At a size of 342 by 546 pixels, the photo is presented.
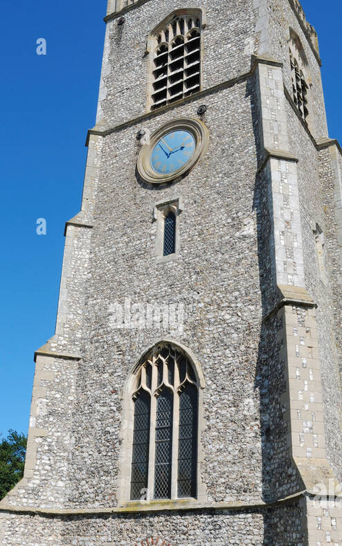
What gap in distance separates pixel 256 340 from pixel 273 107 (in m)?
7.26

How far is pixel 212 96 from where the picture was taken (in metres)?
19.5

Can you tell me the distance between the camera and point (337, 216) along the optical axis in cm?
1944

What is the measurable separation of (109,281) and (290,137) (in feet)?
22.9

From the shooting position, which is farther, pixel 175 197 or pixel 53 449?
pixel 175 197

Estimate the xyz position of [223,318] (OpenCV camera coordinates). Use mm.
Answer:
(1352, 1183, 14851)

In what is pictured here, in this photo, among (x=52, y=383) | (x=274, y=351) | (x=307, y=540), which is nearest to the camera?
(x=307, y=540)

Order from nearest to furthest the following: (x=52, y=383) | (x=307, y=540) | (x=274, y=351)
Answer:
1. (x=307, y=540)
2. (x=274, y=351)
3. (x=52, y=383)

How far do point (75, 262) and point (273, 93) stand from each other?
776 centimetres

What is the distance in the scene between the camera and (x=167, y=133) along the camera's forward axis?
1980 cm

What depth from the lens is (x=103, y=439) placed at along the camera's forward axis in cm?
1511

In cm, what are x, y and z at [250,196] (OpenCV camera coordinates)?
(218, -206, 1641)

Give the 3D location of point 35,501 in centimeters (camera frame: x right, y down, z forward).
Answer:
(-352, 592, 1430)

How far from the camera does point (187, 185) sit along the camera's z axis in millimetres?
18055

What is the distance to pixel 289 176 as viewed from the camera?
15843 mm

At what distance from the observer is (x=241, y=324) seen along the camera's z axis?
1450cm

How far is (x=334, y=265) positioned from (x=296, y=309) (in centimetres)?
567

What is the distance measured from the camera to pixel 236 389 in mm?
13713

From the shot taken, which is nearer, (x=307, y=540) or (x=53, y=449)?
(x=307, y=540)

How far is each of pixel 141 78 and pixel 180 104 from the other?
3027mm

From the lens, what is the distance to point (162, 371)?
50.5 ft

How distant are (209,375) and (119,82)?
13.3m

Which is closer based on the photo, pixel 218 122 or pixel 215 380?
pixel 215 380
